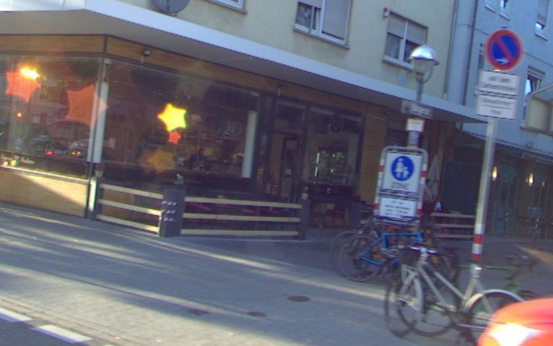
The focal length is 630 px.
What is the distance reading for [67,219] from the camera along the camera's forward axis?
12.6 meters

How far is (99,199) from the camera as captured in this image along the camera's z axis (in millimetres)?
12673

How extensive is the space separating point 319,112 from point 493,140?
22.7 feet

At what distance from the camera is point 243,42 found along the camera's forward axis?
12923 millimetres

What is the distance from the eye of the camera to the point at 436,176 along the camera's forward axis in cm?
1901

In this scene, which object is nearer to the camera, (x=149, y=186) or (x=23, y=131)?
(x=149, y=186)

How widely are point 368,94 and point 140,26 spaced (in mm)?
7520

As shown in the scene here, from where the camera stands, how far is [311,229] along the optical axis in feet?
55.9

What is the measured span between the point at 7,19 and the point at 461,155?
16.8m

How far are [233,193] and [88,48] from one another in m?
4.76

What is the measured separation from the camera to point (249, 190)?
15793 millimetres

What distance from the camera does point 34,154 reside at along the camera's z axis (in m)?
16.4

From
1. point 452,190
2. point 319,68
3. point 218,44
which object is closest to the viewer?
point 218,44

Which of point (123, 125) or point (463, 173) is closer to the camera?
point (123, 125)

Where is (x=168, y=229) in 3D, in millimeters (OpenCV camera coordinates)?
(-2005, 996, 11626)

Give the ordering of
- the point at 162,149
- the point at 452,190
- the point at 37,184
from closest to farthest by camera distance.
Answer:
1. the point at 37,184
2. the point at 162,149
3. the point at 452,190

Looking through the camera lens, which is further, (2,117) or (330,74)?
(2,117)

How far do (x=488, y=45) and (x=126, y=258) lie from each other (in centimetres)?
601

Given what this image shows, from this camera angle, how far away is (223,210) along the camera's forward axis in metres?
14.5

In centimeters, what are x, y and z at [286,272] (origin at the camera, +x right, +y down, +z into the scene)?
(15, 149, 979)

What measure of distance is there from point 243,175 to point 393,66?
662 centimetres

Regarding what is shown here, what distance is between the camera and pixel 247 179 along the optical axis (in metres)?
15.8

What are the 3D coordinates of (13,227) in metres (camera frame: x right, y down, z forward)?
(-4.70, 0.94, 11.19)
